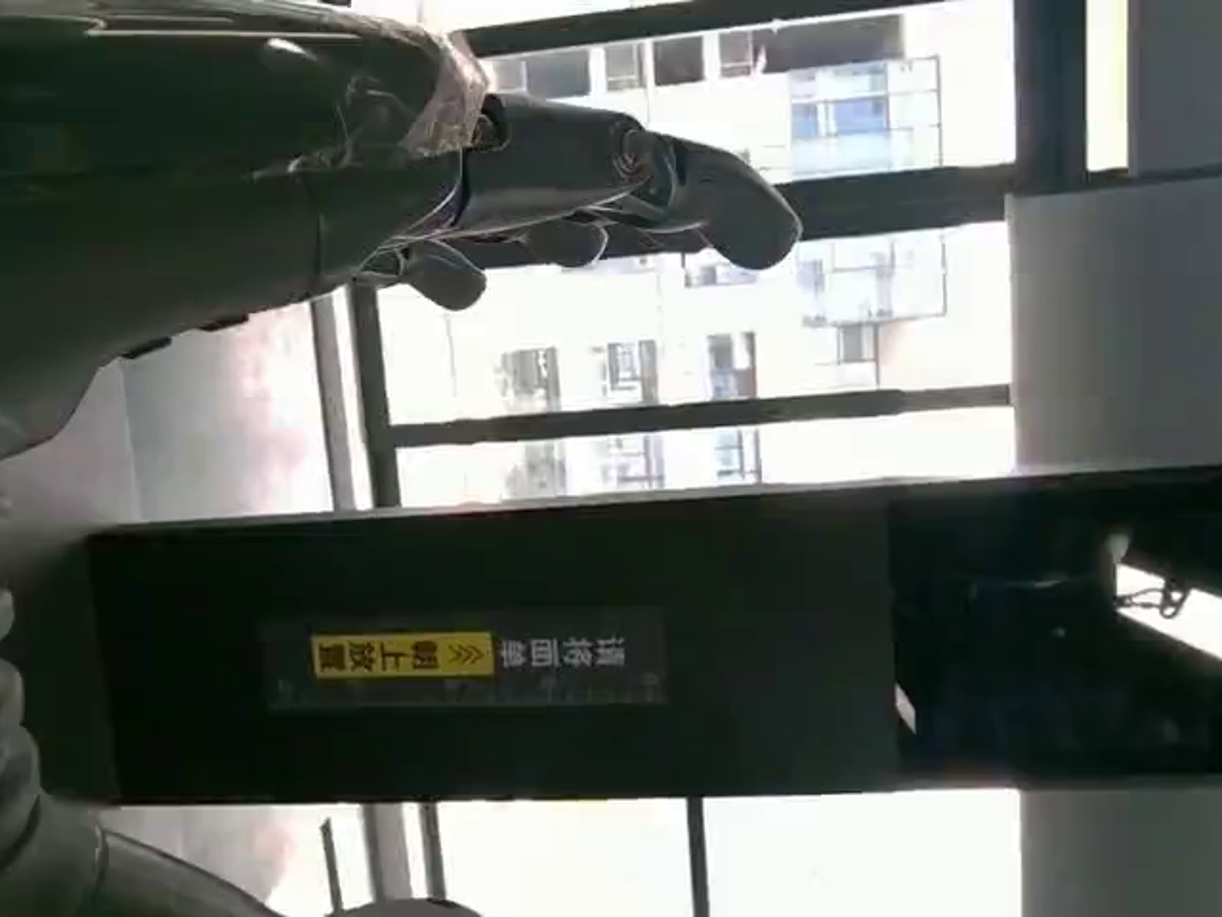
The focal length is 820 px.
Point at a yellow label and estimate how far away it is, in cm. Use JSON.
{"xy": [350, 654], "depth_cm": 40.1}
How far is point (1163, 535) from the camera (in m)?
0.346
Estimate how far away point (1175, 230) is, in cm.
181.2
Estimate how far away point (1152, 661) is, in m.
0.352
